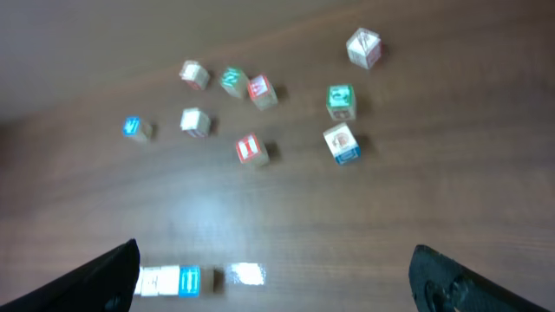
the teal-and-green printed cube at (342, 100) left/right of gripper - right
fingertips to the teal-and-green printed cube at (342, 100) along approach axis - 10.4 in
